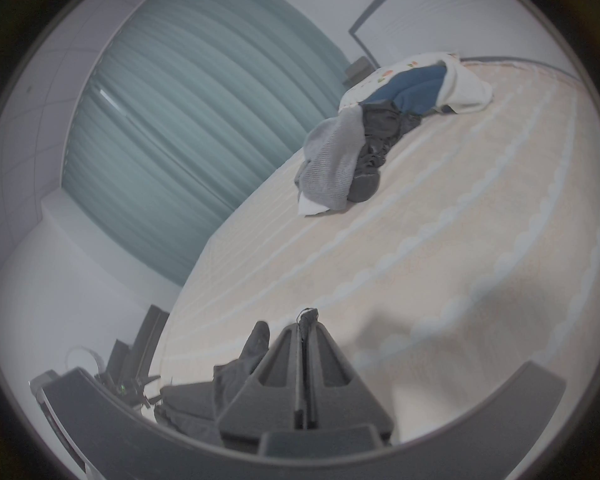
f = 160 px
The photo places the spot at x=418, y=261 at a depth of 136 millimeters.
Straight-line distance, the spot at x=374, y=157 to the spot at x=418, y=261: 206 millimeters.
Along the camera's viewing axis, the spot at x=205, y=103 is 989 millimeters out.
